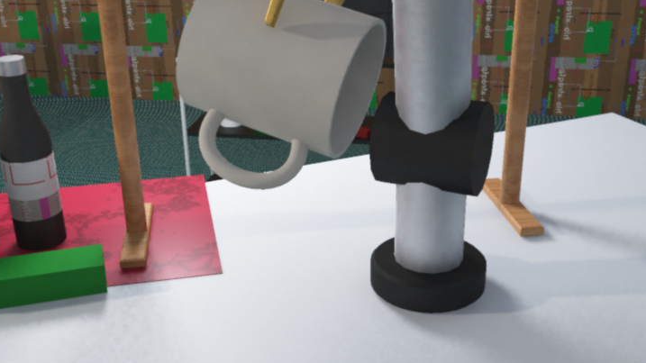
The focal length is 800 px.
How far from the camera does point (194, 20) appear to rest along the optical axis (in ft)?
1.496

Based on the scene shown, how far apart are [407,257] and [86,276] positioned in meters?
0.347

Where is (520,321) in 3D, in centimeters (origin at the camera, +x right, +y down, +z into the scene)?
(20.1, 14.2, 81.8)

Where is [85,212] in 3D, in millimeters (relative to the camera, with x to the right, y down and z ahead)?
(-319, 41, 1073)

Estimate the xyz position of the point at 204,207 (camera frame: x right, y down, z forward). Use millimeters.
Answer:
(-160, 35, 1081)

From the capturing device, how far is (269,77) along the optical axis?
1.463 ft

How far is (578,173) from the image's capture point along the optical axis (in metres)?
1.173

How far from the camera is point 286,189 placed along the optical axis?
1.135 meters

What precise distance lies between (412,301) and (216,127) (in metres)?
0.412

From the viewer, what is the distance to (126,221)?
0.982 m

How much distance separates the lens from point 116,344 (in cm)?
78.9

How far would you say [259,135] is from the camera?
7.982 ft

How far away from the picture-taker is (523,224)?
0.991 m

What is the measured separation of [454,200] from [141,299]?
1.151 ft

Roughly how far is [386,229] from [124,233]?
0.327 metres

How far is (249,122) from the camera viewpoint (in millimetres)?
475
